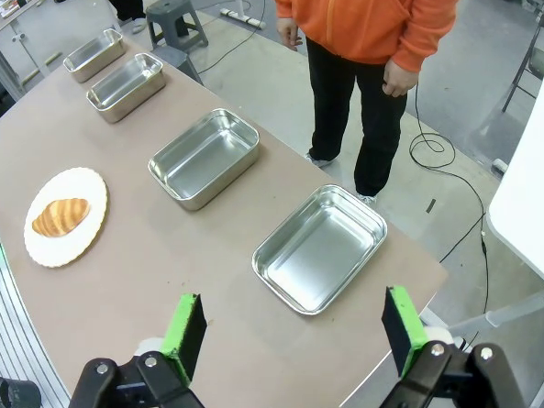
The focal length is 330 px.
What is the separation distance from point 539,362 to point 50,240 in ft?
6.23

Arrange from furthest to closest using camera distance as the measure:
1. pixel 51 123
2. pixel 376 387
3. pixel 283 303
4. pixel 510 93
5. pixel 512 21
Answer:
1. pixel 512 21
2. pixel 510 93
3. pixel 376 387
4. pixel 51 123
5. pixel 283 303

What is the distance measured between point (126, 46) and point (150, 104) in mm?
325

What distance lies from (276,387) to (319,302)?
0.465 feet

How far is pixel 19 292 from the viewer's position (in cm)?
51.6

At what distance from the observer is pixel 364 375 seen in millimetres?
413

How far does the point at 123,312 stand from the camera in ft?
1.60

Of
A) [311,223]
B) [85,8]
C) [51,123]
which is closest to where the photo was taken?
[311,223]

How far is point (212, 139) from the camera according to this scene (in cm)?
63.3

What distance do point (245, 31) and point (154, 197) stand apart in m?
2.26

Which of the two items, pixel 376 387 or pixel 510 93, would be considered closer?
pixel 376 387

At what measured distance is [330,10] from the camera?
68.9 centimetres

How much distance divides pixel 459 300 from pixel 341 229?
1.12 meters

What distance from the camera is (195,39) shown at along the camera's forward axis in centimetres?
231.5

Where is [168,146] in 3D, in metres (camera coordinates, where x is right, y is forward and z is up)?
(-0.189, 0.577, 0.105)

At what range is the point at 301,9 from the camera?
0.77 m

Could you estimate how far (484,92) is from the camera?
6.215 ft

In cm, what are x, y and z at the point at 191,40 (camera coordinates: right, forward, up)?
(-62.4, 229.2, 125.8)

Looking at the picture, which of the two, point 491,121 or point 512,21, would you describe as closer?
point 491,121

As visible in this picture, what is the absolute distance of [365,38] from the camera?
71.0 centimetres

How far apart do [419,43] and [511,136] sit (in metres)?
1.57

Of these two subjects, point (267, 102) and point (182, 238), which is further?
point (267, 102)

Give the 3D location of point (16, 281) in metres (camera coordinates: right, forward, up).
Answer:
(-0.531, 0.527, -0.157)
